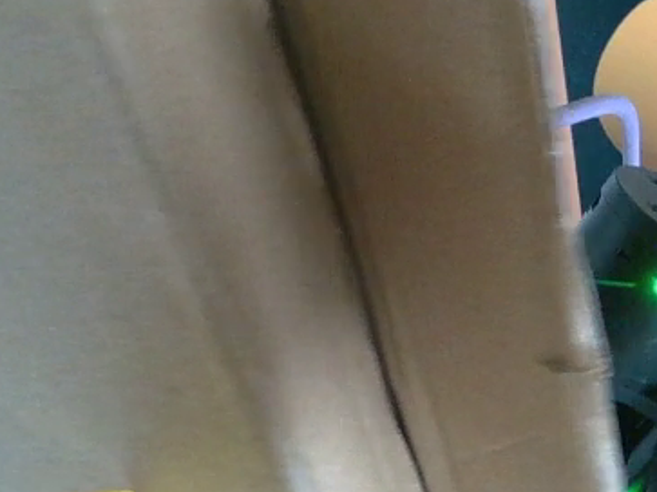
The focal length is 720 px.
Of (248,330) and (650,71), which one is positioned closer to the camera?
(248,330)

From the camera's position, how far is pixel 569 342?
9.7 cm

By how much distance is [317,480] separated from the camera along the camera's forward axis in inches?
3.88

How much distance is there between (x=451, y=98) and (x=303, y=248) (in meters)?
0.028

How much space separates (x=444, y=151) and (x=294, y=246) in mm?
24

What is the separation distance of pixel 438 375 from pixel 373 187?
0.030 meters

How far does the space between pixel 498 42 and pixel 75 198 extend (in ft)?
0.180

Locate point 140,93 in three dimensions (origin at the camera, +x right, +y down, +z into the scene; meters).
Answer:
(-0.021, -0.017, 0.084)

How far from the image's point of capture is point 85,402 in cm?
10.1

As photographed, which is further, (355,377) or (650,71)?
(650,71)

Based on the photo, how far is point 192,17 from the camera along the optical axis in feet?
0.283

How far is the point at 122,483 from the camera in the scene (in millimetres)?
104

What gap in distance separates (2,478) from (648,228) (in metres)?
0.171

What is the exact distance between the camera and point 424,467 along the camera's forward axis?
0.360 ft

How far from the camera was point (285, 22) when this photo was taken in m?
0.092

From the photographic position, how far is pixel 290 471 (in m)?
0.097

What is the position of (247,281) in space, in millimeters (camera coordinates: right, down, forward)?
(-10, 5, 92)

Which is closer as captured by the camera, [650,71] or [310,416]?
[310,416]

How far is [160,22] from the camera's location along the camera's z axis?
0.084m

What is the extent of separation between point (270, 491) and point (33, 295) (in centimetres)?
4.1

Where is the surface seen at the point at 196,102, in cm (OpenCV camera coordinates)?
(-1.6, -1.7, 8.7)
